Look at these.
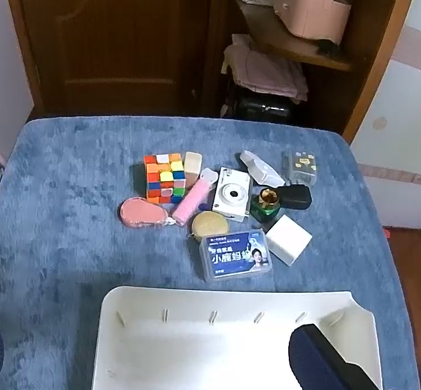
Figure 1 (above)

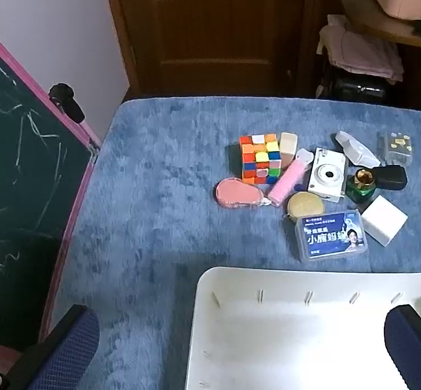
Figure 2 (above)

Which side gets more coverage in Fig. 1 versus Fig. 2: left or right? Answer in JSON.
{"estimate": "right"}
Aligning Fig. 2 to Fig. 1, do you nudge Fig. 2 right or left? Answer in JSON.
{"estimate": "left"}
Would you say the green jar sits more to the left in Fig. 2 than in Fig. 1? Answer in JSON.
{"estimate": "no"}
